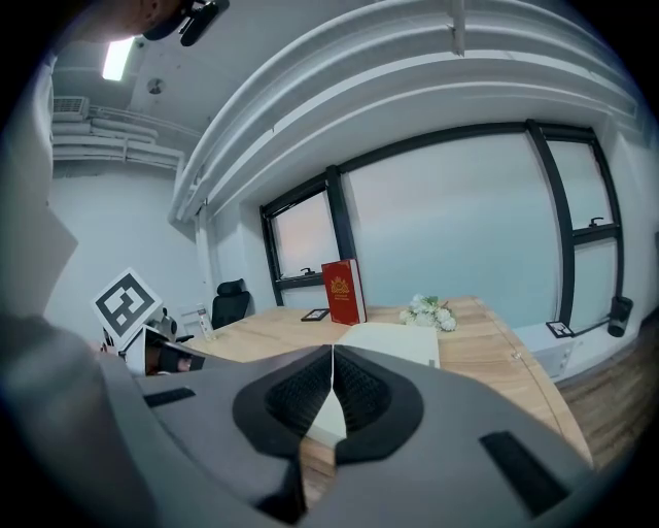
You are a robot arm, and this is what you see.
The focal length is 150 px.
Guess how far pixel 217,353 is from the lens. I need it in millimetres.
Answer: The depth is 519 millimetres.
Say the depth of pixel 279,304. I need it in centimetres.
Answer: Close to 163.4 centimetres.
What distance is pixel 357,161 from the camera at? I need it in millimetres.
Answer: I'd say 1064 millimetres.
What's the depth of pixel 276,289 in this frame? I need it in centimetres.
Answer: 162.7 centimetres, roughly.
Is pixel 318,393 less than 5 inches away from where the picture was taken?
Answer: yes
